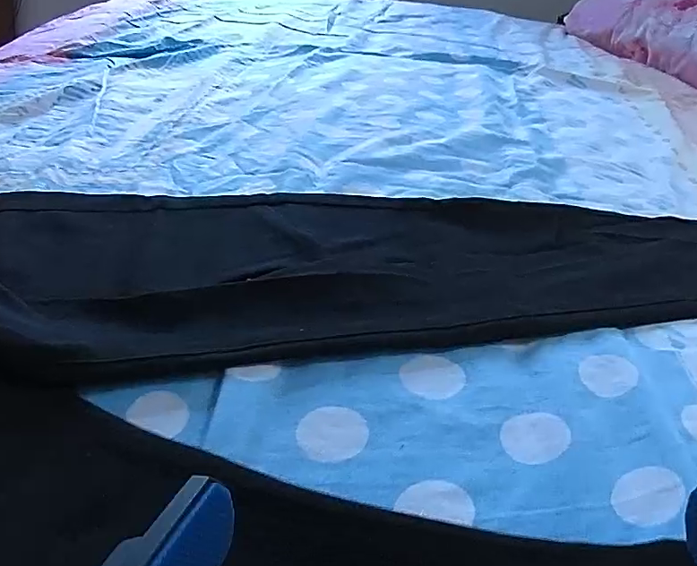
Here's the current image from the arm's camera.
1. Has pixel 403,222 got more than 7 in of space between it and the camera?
yes
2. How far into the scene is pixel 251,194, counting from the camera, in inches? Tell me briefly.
Pixel 251,194 is at a depth of 15.2 in.
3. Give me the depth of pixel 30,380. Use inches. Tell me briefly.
Relative to the camera, pixel 30,380 sits at a depth of 9.3 in.
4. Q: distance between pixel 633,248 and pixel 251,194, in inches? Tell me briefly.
distance from pixel 633,248 to pixel 251,194 is roughly 10.8 in
